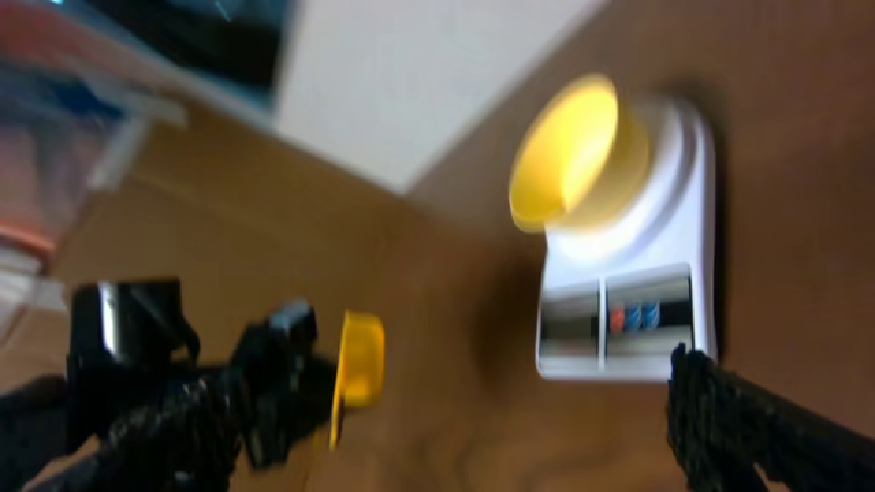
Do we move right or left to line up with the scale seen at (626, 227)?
Easy: right.
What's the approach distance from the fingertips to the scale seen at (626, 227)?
Approx. 21.6 centimetres.
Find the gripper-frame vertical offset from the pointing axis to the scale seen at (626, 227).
Move 4.7 centimetres down.
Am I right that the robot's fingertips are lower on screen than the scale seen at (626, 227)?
Yes.
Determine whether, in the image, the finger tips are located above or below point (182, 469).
In the image, the finger tips are above point (182, 469).
